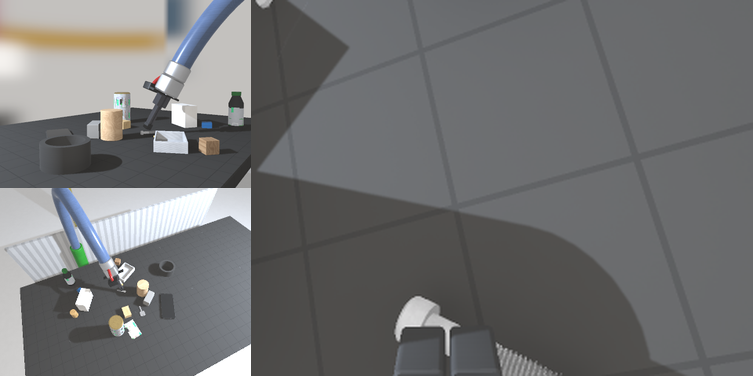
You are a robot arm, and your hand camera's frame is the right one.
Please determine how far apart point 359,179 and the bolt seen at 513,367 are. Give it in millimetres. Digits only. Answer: 69
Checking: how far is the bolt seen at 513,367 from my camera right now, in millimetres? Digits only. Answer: 120
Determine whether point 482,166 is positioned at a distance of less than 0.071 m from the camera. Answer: No.
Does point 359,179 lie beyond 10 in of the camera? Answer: No.
